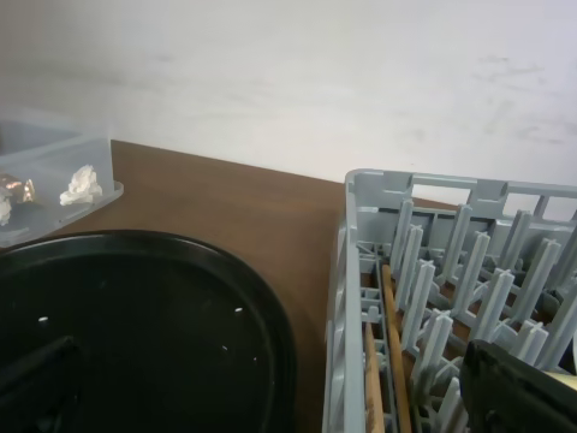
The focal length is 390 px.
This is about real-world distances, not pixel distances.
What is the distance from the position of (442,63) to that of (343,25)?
148 mm

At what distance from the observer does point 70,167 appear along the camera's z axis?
472 mm

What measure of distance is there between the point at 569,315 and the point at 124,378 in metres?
0.333

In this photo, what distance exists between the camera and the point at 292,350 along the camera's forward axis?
0.306 meters

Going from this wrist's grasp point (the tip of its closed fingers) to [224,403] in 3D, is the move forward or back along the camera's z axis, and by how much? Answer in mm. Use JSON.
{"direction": "forward", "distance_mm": 182}

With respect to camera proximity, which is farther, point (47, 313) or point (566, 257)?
point (566, 257)

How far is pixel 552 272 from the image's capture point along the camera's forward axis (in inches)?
16.02

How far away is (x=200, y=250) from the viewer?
1.415 feet

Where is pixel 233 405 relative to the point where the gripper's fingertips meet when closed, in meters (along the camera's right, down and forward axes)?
(-0.035, 0.101, 0.182)

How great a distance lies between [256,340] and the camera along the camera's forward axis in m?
0.331

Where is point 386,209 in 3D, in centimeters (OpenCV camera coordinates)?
(10.8, -0.7, 43.9)

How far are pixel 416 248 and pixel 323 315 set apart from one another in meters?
0.105

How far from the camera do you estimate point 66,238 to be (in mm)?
435

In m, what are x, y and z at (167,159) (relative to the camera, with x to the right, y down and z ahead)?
(-0.226, -0.107, 0.718)

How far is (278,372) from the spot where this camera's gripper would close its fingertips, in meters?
0.219

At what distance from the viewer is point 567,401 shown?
0.066m

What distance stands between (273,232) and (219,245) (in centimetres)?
7.3

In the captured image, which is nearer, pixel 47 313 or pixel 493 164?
pixel 47 313

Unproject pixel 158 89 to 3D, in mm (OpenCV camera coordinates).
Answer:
(-243, -236, 712)

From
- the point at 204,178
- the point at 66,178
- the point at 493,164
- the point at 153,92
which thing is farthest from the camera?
the point at 153,92

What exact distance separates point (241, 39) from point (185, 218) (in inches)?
12.08

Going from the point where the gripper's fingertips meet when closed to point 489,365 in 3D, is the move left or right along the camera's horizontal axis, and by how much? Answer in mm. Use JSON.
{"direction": "right", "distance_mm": 48}

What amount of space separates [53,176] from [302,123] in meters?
0.371

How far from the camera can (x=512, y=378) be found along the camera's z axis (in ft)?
0.253

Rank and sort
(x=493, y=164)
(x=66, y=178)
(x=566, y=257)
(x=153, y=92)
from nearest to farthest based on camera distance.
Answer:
(x=566, y=257) < (x=66, y=178) < (x=493, y=164) < (x=153, y=92)

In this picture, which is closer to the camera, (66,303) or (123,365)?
(123,365)

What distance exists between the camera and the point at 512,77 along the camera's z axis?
1.676 feet
